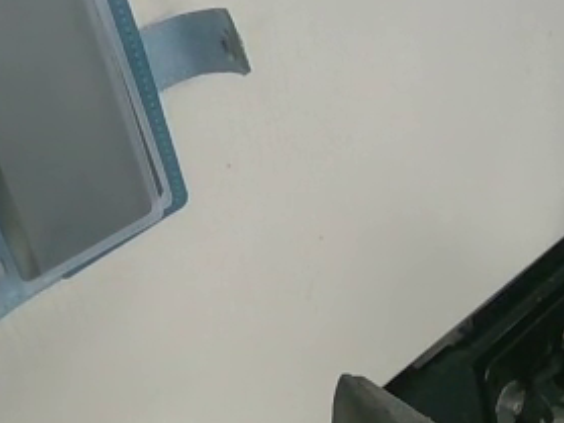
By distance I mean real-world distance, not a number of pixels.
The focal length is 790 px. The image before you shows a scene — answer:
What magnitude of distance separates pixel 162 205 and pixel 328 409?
0.146 m

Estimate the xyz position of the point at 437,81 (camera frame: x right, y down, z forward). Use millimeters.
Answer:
(72, -60, 395)

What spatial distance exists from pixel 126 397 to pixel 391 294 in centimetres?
15.6

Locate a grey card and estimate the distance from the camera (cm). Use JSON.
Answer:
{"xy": [35, 120], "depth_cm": 23.5}

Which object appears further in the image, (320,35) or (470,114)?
(470,114)

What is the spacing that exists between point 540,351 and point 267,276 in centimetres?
23.5

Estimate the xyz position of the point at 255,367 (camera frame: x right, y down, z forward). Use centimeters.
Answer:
(-1.1, 6.5, 32.9)

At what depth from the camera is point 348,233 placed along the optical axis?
1.188 ft

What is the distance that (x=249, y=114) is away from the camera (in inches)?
12.23

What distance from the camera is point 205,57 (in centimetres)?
28.2

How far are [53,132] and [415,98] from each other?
19.6 centimetres

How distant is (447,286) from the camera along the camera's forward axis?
1.393 ft

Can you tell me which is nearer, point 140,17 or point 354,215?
point 140,17

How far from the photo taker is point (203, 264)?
0.990 feet

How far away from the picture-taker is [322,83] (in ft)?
1.109

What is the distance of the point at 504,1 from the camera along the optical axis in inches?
16.81

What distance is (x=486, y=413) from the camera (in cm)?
46.1

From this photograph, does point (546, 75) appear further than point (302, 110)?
Yes
